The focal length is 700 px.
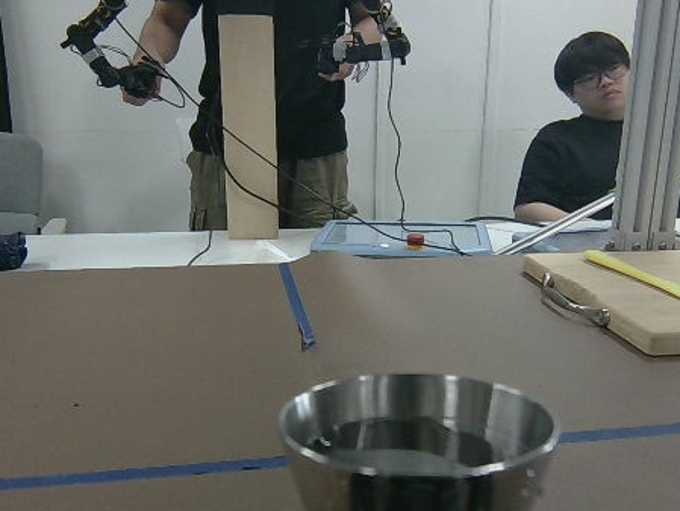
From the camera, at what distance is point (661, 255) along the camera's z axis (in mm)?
698

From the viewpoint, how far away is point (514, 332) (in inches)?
20.85

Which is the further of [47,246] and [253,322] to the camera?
[47,246]

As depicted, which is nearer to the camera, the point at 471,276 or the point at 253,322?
the point at 253,322

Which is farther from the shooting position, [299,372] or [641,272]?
[641,272]

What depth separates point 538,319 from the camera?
561mm

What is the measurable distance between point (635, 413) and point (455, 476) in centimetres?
29.7

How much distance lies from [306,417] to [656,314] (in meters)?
0.404

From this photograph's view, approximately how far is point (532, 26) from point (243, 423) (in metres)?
2.602

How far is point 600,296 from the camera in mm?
562

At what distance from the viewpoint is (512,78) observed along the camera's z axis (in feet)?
8.894

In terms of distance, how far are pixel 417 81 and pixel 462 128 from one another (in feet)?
0.833

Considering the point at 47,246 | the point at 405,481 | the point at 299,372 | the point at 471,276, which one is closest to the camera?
the point at 405,481

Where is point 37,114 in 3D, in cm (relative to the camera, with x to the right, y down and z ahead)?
(-103.9, -48.2, 247.3)

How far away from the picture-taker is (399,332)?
52.9 centimetres

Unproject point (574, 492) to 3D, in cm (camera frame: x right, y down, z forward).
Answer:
(10.9, 10.9, 31.8)

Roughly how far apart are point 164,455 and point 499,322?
298mm

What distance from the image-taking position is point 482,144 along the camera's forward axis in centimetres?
275.5

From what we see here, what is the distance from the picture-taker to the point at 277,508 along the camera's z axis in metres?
0.307

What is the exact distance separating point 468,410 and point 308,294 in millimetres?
435

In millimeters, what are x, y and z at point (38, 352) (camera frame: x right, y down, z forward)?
(-208, 67, 487)

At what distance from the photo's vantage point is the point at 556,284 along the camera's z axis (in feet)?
2.054

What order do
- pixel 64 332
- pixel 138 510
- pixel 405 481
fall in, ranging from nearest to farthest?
pixel 405 481, pixel 138 510, pixel 64 332
